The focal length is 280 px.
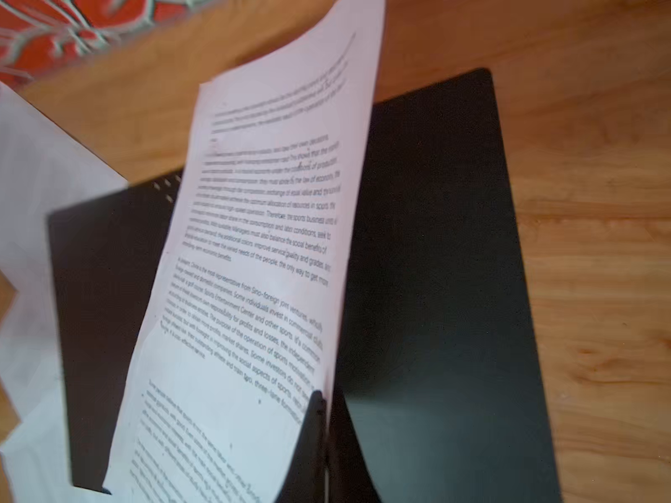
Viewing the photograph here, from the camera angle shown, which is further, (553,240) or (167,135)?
(167,135)

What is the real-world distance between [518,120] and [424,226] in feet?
0.27

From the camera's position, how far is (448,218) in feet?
0.62

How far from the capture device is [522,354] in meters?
0.18

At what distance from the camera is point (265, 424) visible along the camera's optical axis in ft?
0.45

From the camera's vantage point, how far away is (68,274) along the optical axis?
0.33m

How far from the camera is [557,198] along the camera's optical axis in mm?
171

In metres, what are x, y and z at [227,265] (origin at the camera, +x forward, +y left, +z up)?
(0.159, 0.062, -0.007)

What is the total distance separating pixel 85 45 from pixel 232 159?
348 millimetres

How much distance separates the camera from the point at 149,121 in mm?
283

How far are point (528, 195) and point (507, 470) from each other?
0.16 metres

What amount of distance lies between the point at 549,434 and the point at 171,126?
377 mm

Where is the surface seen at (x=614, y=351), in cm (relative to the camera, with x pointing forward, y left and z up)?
(16.5, -15.6, -5.2)

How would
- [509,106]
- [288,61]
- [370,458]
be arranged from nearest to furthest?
[288,61] < [509,106] < [370,458]

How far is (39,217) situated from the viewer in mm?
350

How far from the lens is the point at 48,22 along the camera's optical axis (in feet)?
0.98

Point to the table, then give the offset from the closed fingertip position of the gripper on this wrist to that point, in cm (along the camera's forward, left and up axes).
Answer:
(604, 252), offset (6.9, -15.6, 4.8)

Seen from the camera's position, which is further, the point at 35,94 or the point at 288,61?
the point at 35,94
